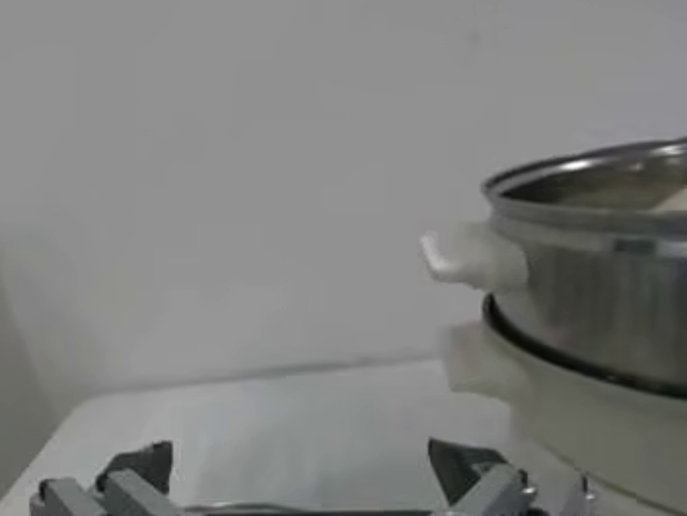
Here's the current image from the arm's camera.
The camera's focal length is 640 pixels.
Estimate depth: the surface at <335, 363>. Give it in mm. Reply in plain English.
I'd say 726 millimetres.
camera to the surface at <407, 219> distance pls
Give it in mm. Reply in plain English.
Roughly 700 millimetres.
how far the surface at <617, 474> from the surface at <152, 291>
Give it in mm. Reply in plain English.
Roughly 539 millimetres in a straight line.
